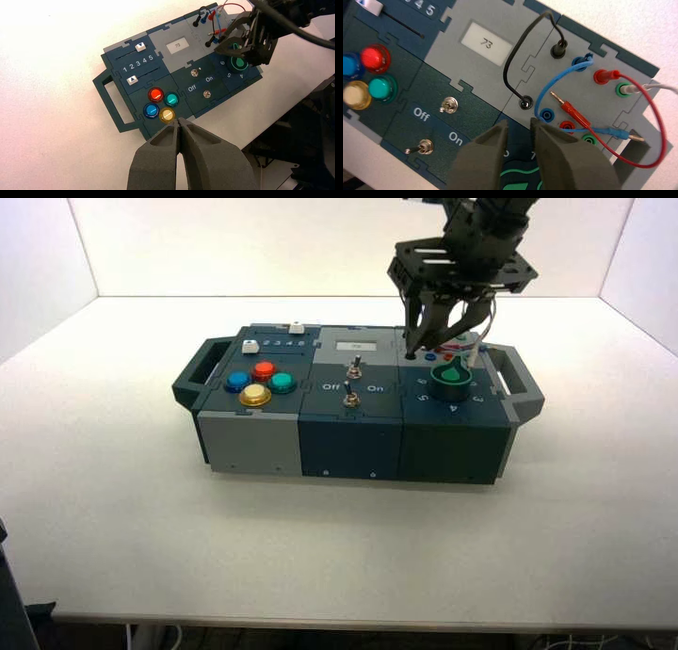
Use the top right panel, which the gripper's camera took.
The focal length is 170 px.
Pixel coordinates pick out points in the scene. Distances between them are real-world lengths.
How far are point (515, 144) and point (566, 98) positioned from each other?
6.8 cm

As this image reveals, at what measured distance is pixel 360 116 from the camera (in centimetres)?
19.2

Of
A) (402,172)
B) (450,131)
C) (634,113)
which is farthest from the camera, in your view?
(402,172)

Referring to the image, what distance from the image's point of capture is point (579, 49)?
0.157 meters

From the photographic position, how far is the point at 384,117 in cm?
18.8

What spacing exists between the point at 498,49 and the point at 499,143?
0.347 ft

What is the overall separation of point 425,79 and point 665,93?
12.03 inches

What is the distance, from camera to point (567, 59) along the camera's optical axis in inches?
6.25

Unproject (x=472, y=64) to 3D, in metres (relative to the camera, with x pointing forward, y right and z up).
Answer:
(0.172, -0.037, 0.030)

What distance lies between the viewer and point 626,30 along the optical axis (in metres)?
0.230

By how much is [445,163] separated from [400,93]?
0.090 meters

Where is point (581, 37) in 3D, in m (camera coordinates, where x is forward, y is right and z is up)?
(0.156, 0.067, 0.053)

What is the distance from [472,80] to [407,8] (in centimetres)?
10.6

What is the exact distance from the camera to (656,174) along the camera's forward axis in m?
0.231

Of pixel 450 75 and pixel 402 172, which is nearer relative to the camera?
pixel 450 75

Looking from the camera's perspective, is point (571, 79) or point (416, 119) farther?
point (416, 119)

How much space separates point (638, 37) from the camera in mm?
228

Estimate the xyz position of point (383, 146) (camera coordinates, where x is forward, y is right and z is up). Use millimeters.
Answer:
(190, -144, -59)

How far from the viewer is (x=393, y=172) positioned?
0.948ft

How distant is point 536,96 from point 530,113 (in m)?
0.018

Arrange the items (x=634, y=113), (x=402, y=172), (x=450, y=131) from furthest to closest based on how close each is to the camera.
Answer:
(x=402, y=172) > (x=450, y=131) > (x=634, y=113)

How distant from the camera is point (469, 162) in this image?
0.234ft
